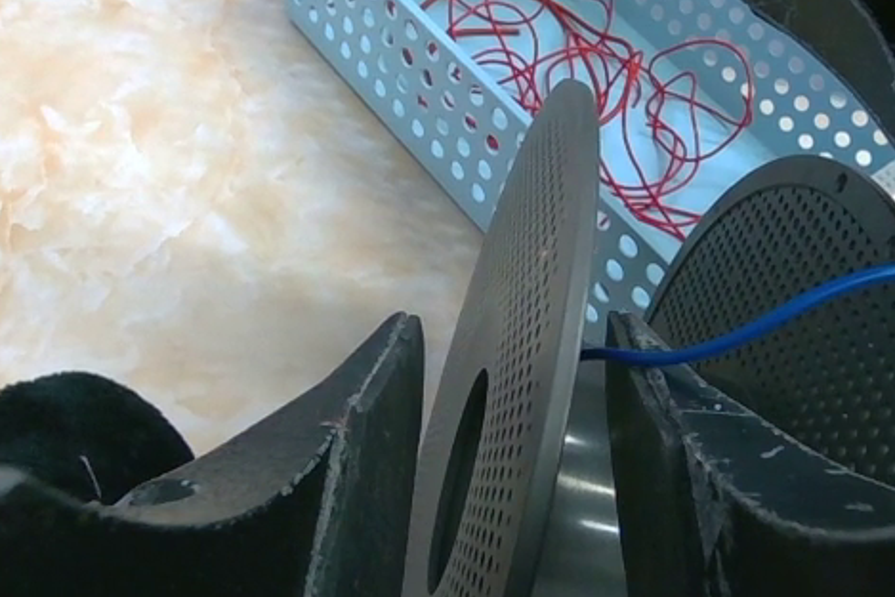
1. Which side of the fingers is the light blue basket located at (399, 21) on, and how far over?
Left 2.0 in.
2. How far must I push the gripper forward so the fingertips line up with the light blue basket located at (399, 21)?
~8.5 in.
